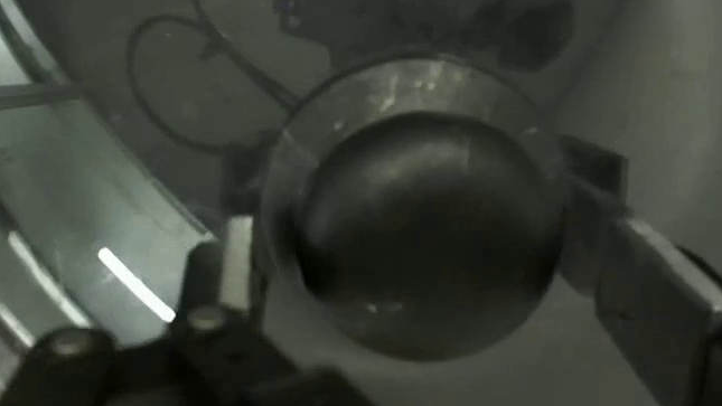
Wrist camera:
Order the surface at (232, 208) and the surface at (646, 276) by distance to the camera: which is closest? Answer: the surface at (646, 276)
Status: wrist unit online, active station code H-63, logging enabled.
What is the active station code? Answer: The active station code is H-63.
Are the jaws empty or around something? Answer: Around something round
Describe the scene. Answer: A dim, blurry, mostly grey view shows a gripper with its jaws on either side of a dark, round object with a paler rim. A thin dark cable loops across the background near some dark shapes, and a curved, shiny surface with bright reflections is on the left.
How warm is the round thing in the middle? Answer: The photo can't show its temperature, so I can't tell.
